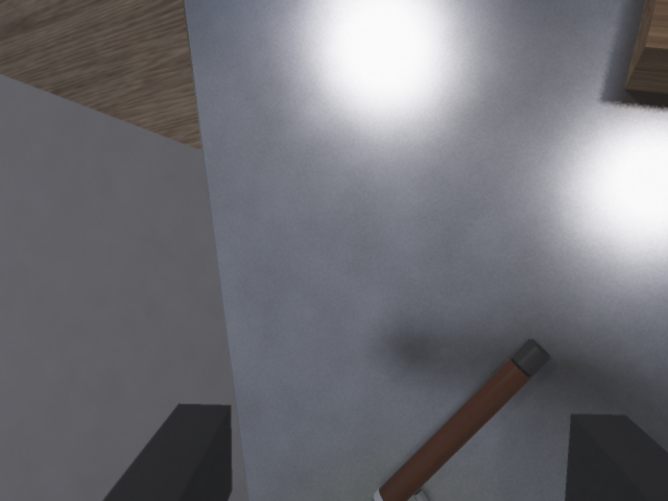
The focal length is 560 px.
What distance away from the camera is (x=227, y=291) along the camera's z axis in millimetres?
227

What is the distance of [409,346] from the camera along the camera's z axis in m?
0.20

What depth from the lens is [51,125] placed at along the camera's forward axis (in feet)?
1.87

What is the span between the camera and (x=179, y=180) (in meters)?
0.77

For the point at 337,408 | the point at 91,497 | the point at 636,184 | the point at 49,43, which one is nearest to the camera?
the point at 636,184

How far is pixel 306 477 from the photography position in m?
0.21

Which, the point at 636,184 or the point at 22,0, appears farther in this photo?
the point at 22,0

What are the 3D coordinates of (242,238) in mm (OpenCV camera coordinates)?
(-37, -5, 226)

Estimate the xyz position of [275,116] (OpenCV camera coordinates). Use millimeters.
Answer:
(-23, -53, 223)

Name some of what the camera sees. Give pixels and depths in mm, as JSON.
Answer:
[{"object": "pen", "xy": [466, 422], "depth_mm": 184}]

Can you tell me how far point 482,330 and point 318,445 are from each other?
2.96 inches

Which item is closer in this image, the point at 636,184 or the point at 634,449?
the point at 634,449

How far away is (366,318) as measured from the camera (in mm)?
207

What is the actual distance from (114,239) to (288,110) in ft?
1.54

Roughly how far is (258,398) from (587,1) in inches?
7.25

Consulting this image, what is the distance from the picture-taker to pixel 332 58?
21.6 centimetres

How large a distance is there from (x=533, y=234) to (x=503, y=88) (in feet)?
0.17

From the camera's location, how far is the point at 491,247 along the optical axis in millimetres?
193
